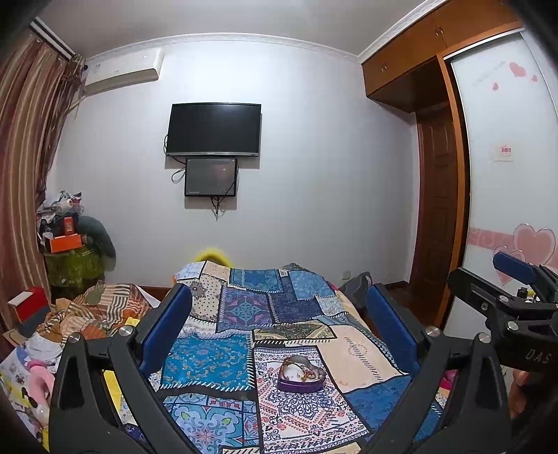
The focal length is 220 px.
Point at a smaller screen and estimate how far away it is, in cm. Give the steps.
Location: (211, 177)
Edges: (210, 158), (210, 196)
Apparent size = 196 - 158 = 38 px
True size ~ 28.0 cm
Depth = focal length * true size / apparent size = 220 * 28.0 / 38 = 162.1 cm
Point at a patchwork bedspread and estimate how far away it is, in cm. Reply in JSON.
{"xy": [251, 311], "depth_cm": 76.1}
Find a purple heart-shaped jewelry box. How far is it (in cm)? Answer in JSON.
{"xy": [302, 374], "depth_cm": 36.7}
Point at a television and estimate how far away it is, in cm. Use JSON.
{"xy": [213, 129], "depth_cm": 145.0}
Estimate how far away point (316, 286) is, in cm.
97.0
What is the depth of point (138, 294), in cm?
93.5
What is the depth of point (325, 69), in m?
1.632
